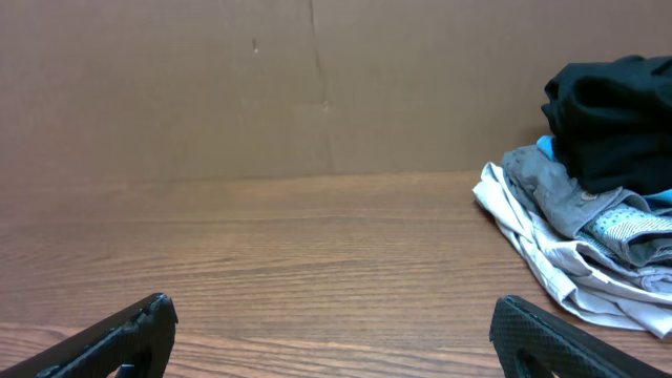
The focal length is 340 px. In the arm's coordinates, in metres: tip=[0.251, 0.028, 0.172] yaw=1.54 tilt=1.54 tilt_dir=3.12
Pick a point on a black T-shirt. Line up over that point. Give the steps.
Black T-shirt: at (615, 120)
Where the gripper would land: below the image
Offset right in the image ≈ 0.236 m
Offset up in the image ≈ 0.215 m
Image right, in the arm's axes = (cos(yaw), sin(yaw)) = (cos(1.54), sin(1.54)) = (0.031, 1.000)
Image up, in the arm's axes = (-sin(yaw), cos(yaw)) = (-1.000, 0.031)
Move = offset right · image right + offset up · image up = 0.236 · (0.031, 1.000) + 0.215 · (-1.000, 0.031) = (-0.208, 0.243) m
New position = tip + move = (0.251, 0.028) + (-0.208, 0.243) = (0.043, 0.271) m
Length of the move = √((-0.208)² + 0.243²) = 0.320 m
Lined up before moving (within 0.02 m)? 0.320 ≥ 0.02, so no
